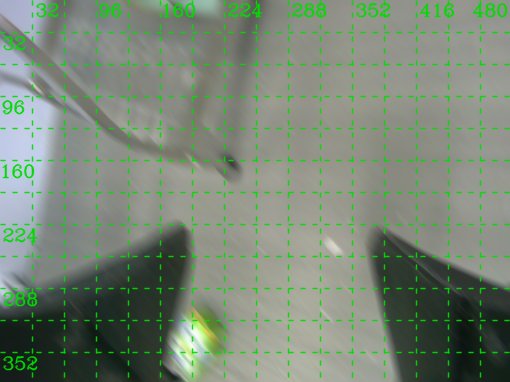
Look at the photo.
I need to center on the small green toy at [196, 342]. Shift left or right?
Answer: left
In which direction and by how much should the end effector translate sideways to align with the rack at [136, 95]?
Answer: left by 20.7 centimetres
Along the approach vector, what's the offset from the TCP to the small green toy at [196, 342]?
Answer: approx. 3.5 centimetres
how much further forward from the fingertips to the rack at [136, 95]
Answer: approx. 33.6 centimetres
